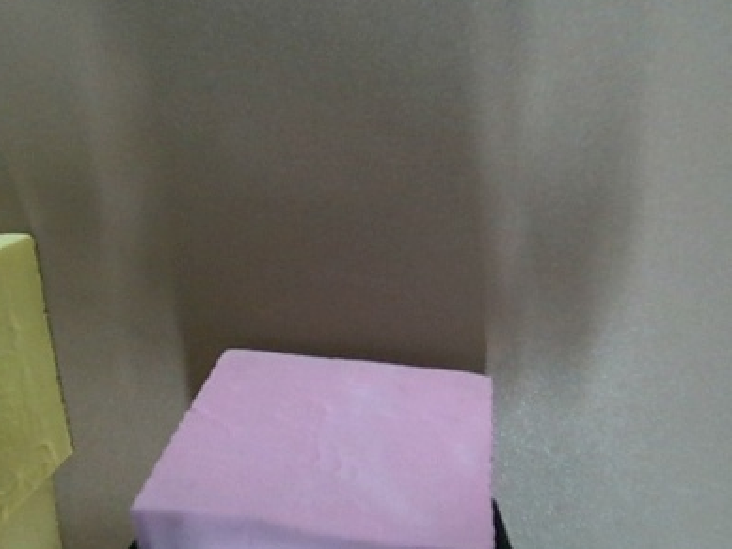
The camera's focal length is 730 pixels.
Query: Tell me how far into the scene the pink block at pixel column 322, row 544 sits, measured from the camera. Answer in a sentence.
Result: The camera depth at the pink block at pixel column 322, row 544 is 11.5 centimetres.
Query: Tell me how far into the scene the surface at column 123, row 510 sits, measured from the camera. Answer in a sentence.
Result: The camera depth at the surface at column 123, row 510 is 19.5 centimetres.
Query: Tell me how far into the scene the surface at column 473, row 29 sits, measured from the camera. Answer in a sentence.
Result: The camera depth at the surface at column 473, row 29 is 15.3 centimetres.
